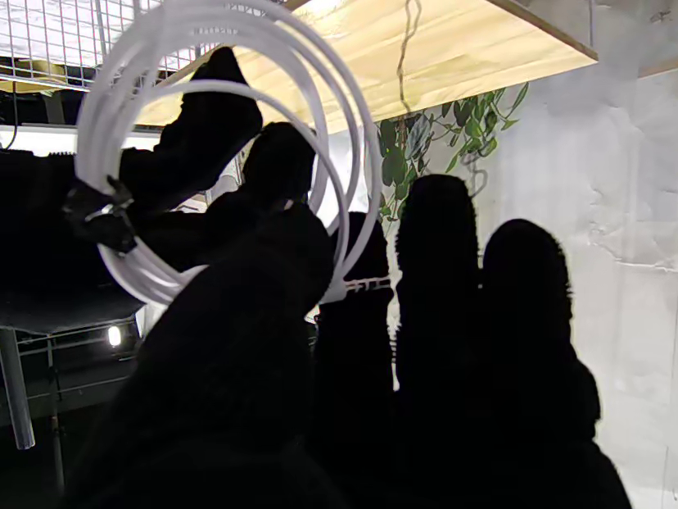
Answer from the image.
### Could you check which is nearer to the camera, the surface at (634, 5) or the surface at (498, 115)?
the surface at (634, 5)

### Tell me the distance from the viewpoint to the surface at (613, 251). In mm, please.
520 millimeters

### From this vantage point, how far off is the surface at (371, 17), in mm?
246 millimeters

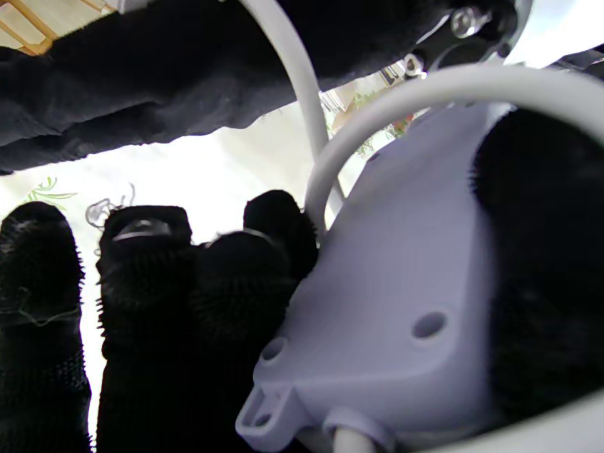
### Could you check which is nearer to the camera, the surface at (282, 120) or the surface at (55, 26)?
the surface at (55, 26)

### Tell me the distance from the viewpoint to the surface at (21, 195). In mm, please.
488 millimeters

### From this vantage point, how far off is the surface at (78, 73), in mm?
103 millimeters

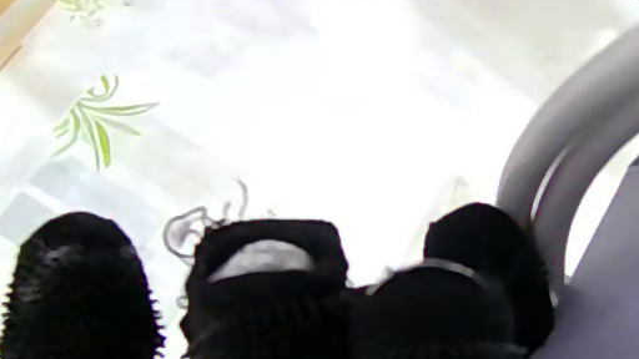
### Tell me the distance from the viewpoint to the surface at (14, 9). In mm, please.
600 millimeters

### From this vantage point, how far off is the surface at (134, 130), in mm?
597 millimeters

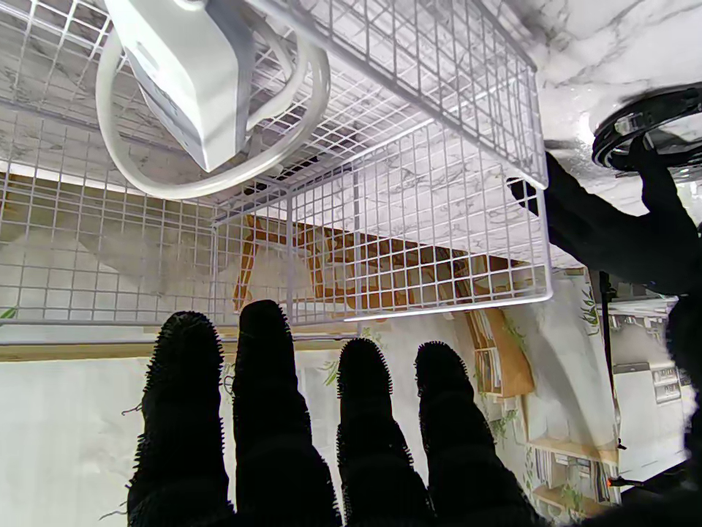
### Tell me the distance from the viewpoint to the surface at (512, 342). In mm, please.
1172 millimeters

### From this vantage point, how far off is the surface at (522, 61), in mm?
228 millimeters

